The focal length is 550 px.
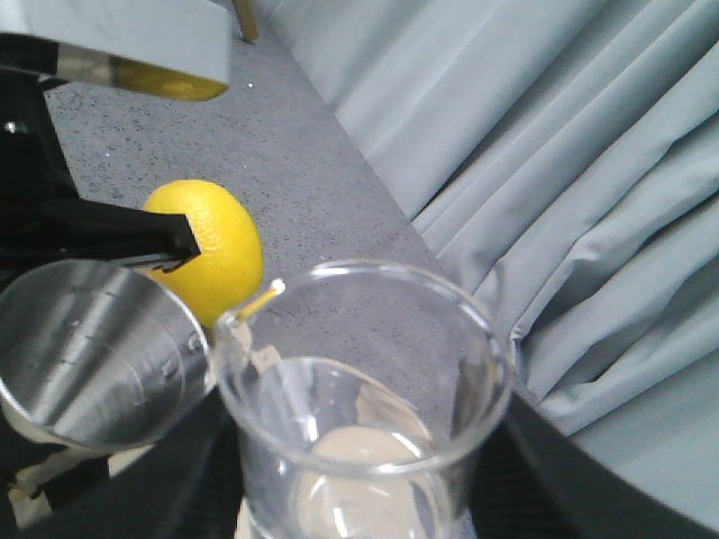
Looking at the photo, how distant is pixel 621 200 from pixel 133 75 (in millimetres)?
470

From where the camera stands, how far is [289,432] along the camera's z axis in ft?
0.383

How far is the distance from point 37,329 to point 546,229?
502 millimetres

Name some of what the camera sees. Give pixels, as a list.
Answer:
- glass beaker (365, 392)

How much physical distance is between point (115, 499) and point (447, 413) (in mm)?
69

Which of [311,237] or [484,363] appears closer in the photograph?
[484,363]

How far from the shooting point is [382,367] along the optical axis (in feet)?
0.394

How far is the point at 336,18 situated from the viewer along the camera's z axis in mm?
719

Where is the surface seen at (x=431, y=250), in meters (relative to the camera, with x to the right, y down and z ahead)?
(0.080, -0.008, 0.644)

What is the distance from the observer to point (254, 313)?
10.4 cm

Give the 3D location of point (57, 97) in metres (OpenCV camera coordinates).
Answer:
(-0.221, -0.116, 0.401)

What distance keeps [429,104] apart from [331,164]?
13.5cm

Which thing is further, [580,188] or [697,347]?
[580,188]

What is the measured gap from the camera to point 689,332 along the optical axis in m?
0.483

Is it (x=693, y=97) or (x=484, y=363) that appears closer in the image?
(x=484, y=363)

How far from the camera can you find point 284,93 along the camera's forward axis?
665mm

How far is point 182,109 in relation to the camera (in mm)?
499

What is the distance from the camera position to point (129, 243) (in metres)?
0.193
